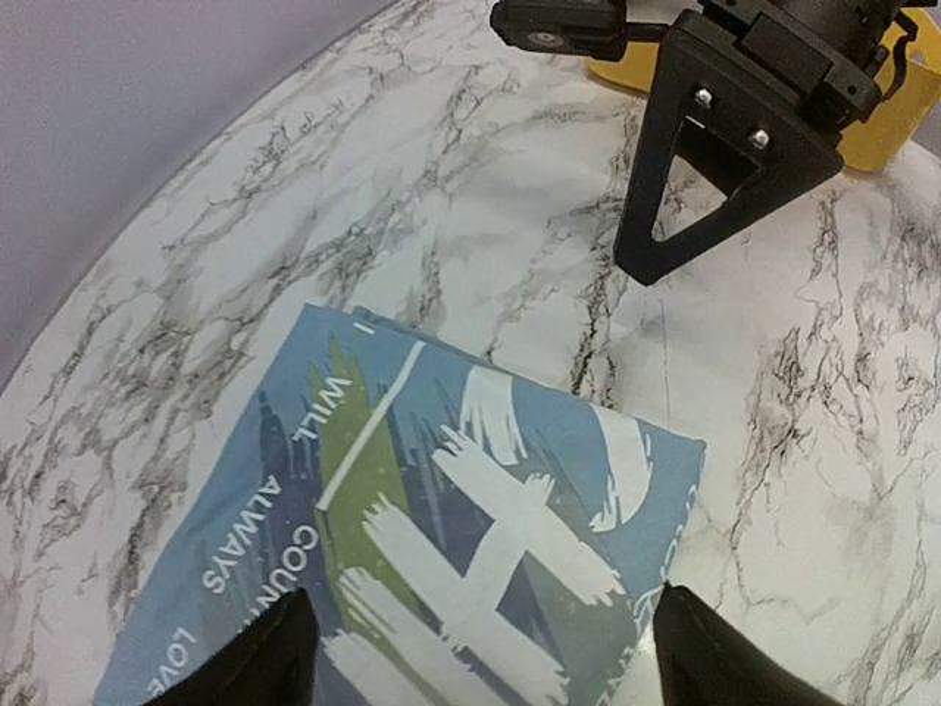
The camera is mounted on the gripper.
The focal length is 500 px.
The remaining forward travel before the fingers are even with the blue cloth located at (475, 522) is 9.5cm.
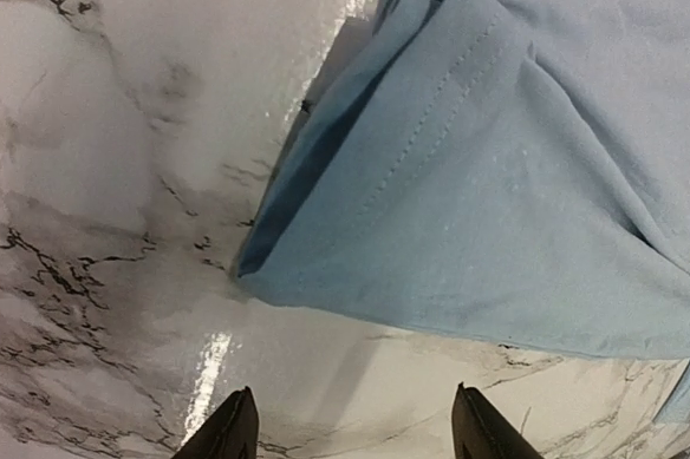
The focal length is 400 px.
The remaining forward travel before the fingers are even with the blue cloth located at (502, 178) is 5.7cm.
